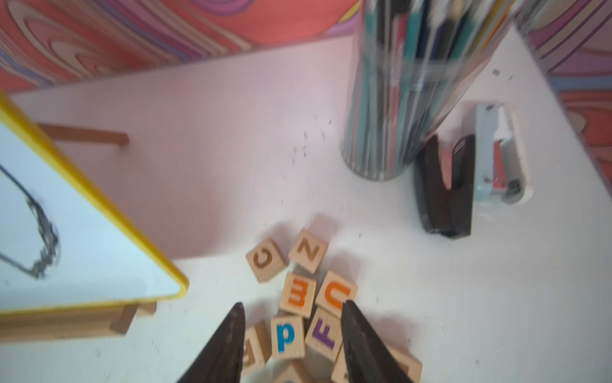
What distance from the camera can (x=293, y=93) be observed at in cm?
31.6

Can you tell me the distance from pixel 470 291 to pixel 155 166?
0.402 m

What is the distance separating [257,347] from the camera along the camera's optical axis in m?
0.191

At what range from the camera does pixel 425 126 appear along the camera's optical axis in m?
0.174

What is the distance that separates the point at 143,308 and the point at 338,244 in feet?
0.730

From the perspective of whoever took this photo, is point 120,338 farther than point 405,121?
Yes

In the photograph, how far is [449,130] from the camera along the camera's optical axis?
0.267 meters

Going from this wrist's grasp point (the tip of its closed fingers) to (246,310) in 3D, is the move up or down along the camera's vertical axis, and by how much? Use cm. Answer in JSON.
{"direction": "down", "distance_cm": 6.8}

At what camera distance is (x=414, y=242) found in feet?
0.755

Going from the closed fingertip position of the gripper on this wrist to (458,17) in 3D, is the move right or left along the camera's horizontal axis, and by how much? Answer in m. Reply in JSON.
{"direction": "right", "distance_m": 0.074}

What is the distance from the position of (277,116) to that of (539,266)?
0.329 m

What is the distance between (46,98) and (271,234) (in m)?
0.475

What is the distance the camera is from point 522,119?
10.28 inches

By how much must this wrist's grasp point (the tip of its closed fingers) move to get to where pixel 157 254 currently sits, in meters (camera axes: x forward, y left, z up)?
(0.071, 0.108, 0.005)

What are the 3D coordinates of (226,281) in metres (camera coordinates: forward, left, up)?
(0.241, 0.078, -0.094)

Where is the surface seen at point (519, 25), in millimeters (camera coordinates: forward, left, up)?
(332, -347, 239)

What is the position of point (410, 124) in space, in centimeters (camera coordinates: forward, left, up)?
(16.6, -8.8, 4.8)

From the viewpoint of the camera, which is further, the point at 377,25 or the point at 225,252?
the point at 225,252

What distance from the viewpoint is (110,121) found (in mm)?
342

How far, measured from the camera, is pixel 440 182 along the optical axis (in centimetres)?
21.6

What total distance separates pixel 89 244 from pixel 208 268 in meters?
0.117

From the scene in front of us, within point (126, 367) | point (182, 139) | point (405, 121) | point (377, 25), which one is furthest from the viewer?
point (182, 139)

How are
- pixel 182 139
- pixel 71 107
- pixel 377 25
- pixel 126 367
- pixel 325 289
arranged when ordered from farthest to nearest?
pixel 71 107, pixel 182 139, pixel 126 367, pixel 325 289, pixel 377 25

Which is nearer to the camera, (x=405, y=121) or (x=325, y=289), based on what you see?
(x=405, y=121)

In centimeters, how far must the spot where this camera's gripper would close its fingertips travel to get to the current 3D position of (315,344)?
11.7

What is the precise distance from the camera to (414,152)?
0.215m

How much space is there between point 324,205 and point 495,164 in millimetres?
182
